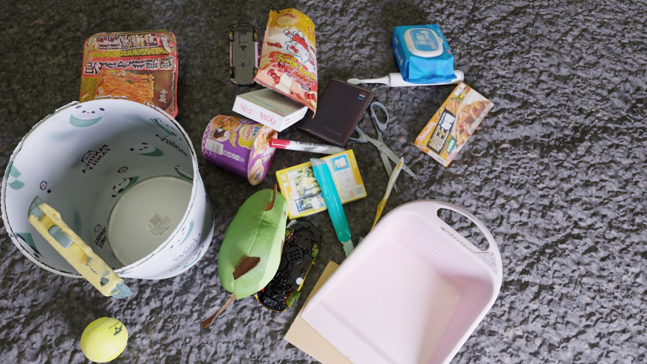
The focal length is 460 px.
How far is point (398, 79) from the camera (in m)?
0.864
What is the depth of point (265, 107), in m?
0.775
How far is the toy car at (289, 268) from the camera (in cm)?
75.7
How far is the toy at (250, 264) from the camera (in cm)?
68.8
